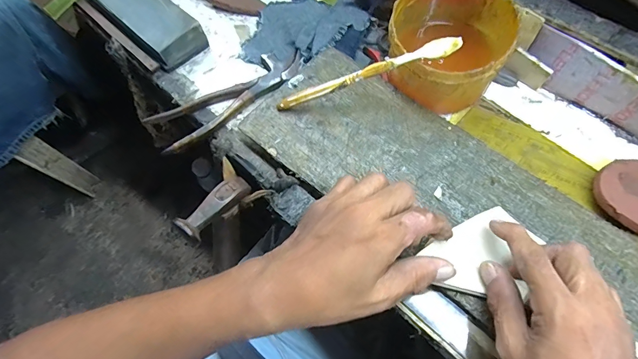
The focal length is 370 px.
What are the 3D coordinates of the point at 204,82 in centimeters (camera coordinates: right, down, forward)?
(-13.9, -11.7, 44.2)

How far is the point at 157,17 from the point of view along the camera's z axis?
442 millimetres

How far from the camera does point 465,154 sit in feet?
1.194

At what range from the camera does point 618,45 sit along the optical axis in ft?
1.136

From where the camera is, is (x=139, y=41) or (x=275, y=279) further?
(x=139, y=41)

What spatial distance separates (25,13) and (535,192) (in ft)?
3.423

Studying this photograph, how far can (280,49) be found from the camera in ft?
1.486

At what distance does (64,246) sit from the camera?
1138 mm

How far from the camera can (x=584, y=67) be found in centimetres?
37.3

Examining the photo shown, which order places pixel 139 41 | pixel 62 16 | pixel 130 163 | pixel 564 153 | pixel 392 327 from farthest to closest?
pixel 130 163, pixel 392 327, pixel 62 16, pixel 139 41, pixel 564 153

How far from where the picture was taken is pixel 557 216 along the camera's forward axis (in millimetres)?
337

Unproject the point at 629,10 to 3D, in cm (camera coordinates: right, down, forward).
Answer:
(30.8, -16.8, 36.3)

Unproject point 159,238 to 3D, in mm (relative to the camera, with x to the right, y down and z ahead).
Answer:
(-491, 181, 1129)

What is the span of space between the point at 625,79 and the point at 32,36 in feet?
3.596

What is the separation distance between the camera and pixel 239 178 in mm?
395

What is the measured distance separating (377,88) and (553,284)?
0.248 metres

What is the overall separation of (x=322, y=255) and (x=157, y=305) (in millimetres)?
139

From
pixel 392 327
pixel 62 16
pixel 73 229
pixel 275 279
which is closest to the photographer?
pixel 275 279

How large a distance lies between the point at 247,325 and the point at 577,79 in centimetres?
40.6

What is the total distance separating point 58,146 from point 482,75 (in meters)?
1.242

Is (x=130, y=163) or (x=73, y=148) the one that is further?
(x=130, y=163)

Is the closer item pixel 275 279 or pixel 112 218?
pixel 275 279

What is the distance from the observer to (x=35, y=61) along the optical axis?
874 millimetres
